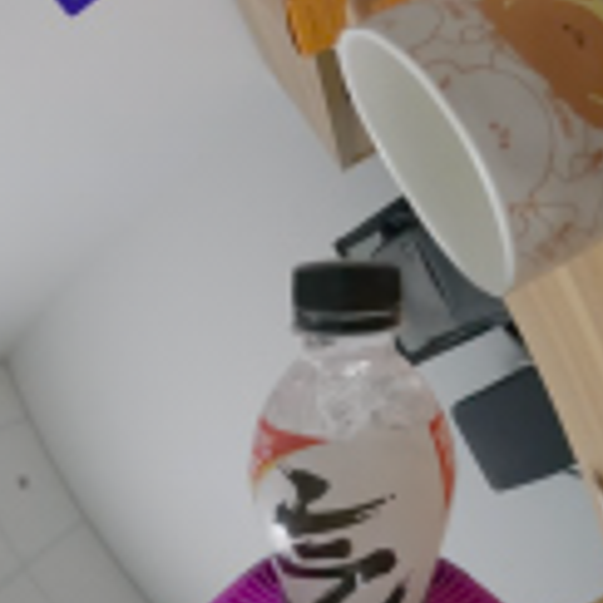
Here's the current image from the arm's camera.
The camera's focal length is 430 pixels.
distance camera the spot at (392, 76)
13 centimetres
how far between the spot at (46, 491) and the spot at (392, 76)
221 centimetres
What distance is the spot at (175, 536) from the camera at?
170 centimetres
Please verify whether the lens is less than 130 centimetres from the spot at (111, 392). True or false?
false
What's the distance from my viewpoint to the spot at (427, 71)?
8 centimetres
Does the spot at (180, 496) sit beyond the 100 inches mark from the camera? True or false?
false
